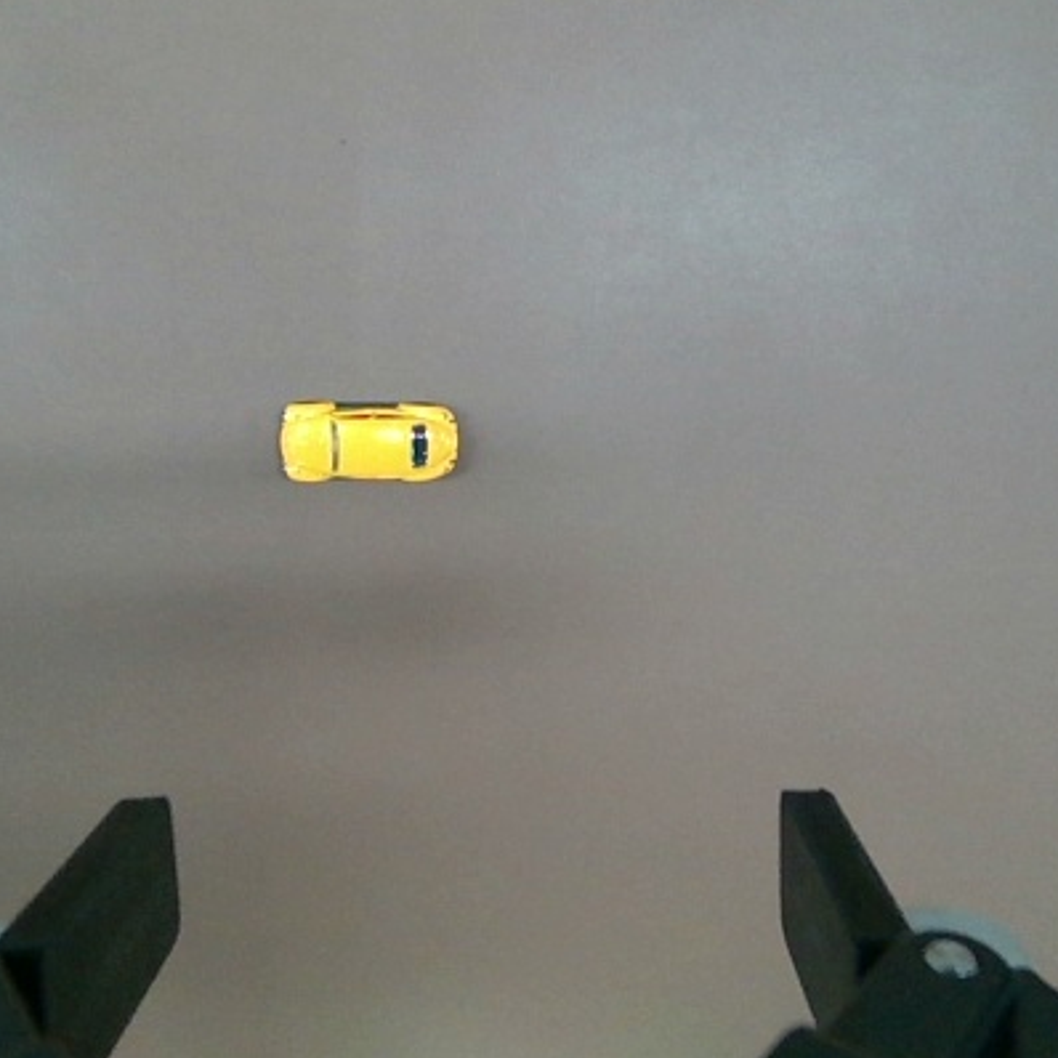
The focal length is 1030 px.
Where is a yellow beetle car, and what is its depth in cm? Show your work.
Location: (373, 445)
Edge pixels: (280, 442), (458, 442)
Span in pixels = 458 - 280 = 178 px
Real span ≈ 10.3 cm
Distance = focal length · real span / span in pixels = 1030 · 10.3 / 178 = 59.6 cm
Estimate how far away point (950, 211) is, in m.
0.606
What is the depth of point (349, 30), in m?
0.599
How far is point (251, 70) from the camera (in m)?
0.603
